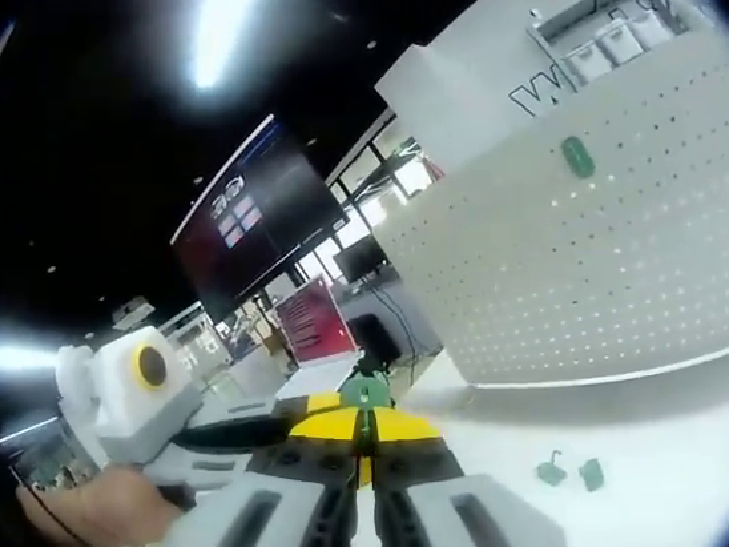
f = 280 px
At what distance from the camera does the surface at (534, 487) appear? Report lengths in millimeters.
About 224 millimeters.
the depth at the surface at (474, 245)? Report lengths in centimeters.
About 36.0 centimeters.
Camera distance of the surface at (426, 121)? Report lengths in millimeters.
About 2577 millimeters.
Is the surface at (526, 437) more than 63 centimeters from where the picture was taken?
No.
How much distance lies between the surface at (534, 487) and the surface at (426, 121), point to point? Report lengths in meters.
About 3.019 meters.
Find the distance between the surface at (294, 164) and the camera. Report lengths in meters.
About 0.627 meters.
